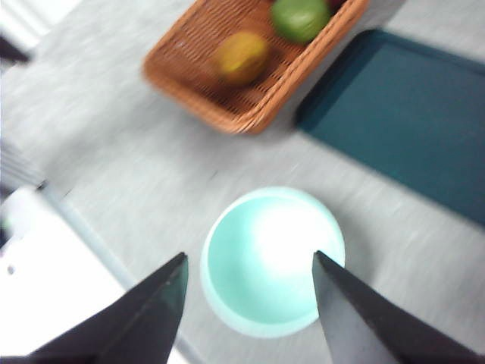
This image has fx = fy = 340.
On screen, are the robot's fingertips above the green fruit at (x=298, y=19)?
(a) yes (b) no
(b)
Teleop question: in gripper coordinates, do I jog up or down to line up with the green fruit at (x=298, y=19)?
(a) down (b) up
(b)
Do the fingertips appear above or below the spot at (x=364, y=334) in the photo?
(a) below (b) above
(b)
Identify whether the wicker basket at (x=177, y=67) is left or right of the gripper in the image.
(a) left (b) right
(a)
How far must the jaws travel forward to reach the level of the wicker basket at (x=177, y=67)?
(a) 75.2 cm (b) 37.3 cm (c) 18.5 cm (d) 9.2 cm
(b)
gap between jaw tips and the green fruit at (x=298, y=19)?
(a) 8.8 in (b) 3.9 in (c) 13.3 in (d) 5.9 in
(c)
